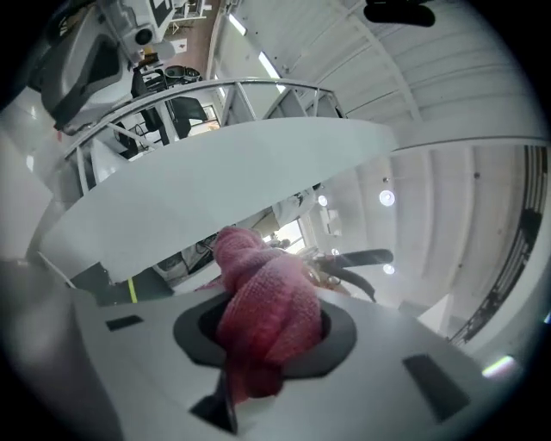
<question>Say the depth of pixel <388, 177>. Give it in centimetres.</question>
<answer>roughly 358.2 cm</answer>
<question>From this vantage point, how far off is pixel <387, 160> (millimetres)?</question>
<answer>roughly 3304 mm</answer>
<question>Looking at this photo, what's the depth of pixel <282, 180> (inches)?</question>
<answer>roughly 18.5 in</answer>
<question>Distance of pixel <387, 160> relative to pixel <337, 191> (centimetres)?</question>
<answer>roughly 272.1 cm</answer>
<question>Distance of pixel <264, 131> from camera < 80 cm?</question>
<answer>yes</answer>
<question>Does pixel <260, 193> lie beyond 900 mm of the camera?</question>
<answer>no</answer>
